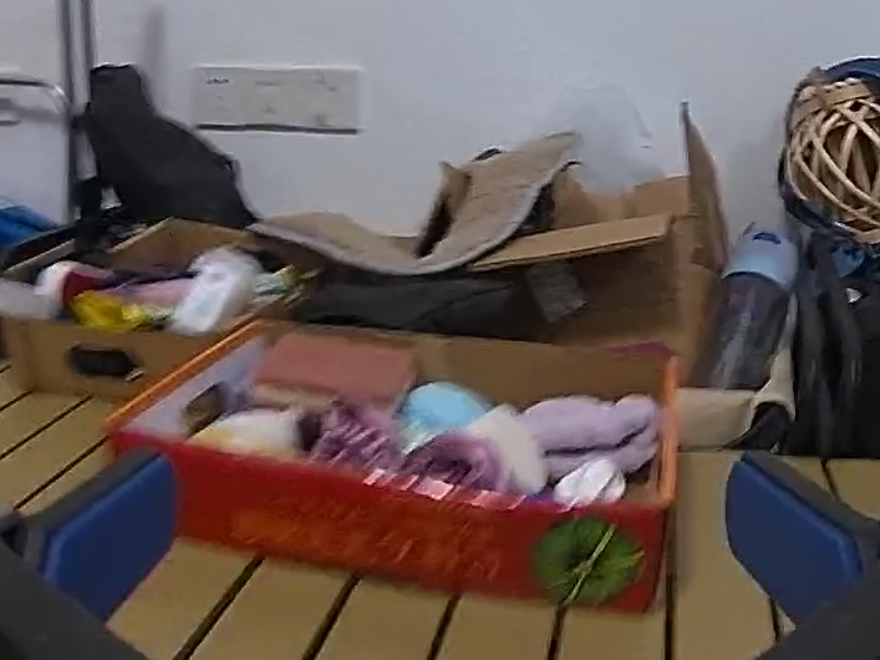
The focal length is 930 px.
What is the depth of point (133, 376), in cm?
70.7
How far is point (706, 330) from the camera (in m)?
0.807
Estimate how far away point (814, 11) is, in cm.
109.5
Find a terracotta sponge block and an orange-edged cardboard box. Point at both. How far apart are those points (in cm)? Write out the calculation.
Terracotta sponge block: at (310, 370), depth ≈ 62.2 cm
Orange-edged cardboard box: at (400, 528), depth ≈ 47.0 cm
Gap in the image plane ≈ 9.4 cm
Depth gap = 62.2 - 47.0 = 15.2 cm
Straight-line distance = √(gap in the image plane² + depth gap²) = √(9.4² + 15.2²) = 17.9 cm
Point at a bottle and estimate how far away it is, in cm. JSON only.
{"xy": [752, 298], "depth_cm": 79.0}
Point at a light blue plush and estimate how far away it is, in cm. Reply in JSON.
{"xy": [441, 404], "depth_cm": 62.7}
